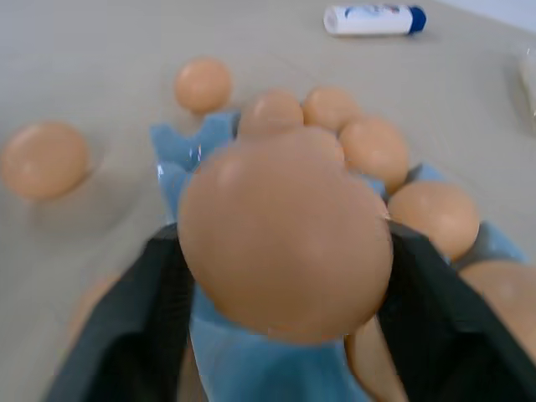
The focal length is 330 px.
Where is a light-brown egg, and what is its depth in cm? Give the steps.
Position in the image: (438, 209)
Edge pixels: (402, 188), (476, 237)
Size in the image = √((476 − 402)² + (237 − 188)²) = 89 px
Physical size ≈ 4.0 cm
Depth = focal length × physical size ÷ size in the image = 330 × 4.0 ÷ 89 = 14.8 cm
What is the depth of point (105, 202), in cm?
20.0
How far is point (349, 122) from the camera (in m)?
0.194
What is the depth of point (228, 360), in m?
0.107
